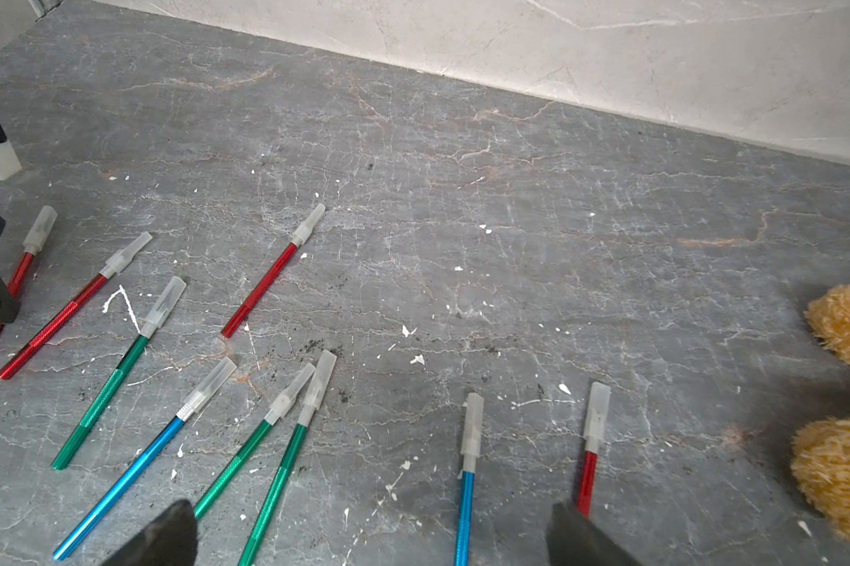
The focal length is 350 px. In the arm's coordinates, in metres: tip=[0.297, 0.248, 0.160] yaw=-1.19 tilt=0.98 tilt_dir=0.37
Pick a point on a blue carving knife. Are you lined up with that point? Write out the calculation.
Blue carving knife: at (462, 518)
Going straight down, the gripper lands at: (372, 525)
Offset right in the image ≈ 0.057 m
Offset up in the image ≈ 0.004 m
Image right, in the arm's axes = (cos(yaw), sin(yaw)) = (cos(-1.19), sin(-1.19)) = (0.372, -0.928)
Image up, in the arm's axes = (-sin(yaw), cos(yaw)) = (0.928, 0.372)
Move = offset right × image right + offset up × image up = 0.057 × (0.372, -0.928) + 0.004 × (0.928, 0.372) = (0.025, -0.051) m
Target = tip + move = (0.297, 0.248) + (0.025, -0.051) = (0.322, 0.197) m
Length of the move = √(0.025² + (-0.051)²) = 0.057 m
Lined up (within 0.02 m)? 0.057 ≥ 0.02, so no
